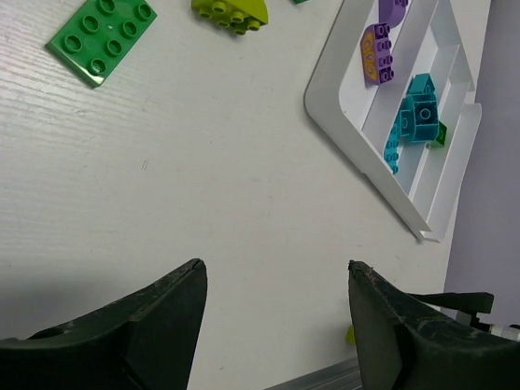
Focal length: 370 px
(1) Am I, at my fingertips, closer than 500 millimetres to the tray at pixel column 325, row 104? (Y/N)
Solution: Y
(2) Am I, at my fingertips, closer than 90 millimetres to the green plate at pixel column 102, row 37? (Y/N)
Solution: N
